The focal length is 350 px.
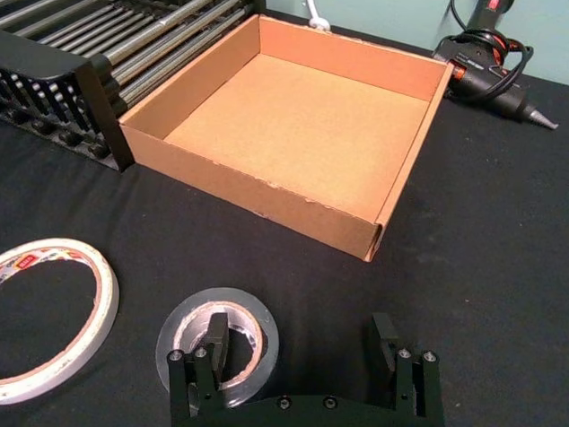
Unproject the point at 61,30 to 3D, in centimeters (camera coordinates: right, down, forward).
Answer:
(-24.9, -20.5, 39.6)

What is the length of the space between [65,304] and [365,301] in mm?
178

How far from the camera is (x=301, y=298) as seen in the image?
21.1 cm

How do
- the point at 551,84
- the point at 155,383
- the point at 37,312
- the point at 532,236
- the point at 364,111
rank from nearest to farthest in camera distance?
the point at 155,383 → the point at 37,312 → the point at 532,236 → the point at 364,111 → the point at 551,84

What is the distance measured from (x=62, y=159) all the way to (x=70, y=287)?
0.408ft

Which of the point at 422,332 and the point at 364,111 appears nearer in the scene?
the point at 422,332

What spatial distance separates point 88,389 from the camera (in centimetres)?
17.9

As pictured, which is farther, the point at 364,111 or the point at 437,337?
the point at 364,111

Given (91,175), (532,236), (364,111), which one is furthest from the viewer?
(364,111)

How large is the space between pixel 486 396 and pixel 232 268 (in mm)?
155

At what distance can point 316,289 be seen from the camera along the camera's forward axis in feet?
0.703

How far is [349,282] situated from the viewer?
21.7 cm

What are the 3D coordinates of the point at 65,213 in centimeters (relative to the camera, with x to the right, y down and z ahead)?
(-15.6, 0.0, 25.1)

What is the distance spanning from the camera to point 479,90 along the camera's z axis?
0.311 metres

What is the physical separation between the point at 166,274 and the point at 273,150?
0.130 m

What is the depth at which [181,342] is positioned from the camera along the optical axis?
17.7 centimetres

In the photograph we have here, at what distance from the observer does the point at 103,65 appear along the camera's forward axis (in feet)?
0.752

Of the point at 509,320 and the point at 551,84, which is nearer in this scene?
the point at 509,320

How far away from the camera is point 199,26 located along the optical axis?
0.304m

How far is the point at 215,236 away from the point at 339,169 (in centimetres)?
10.9

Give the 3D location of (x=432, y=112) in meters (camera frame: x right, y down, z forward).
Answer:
(0.110, -0.075, 0.262)

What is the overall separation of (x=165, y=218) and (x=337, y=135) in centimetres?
15.5

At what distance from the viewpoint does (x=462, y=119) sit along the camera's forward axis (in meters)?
0.317
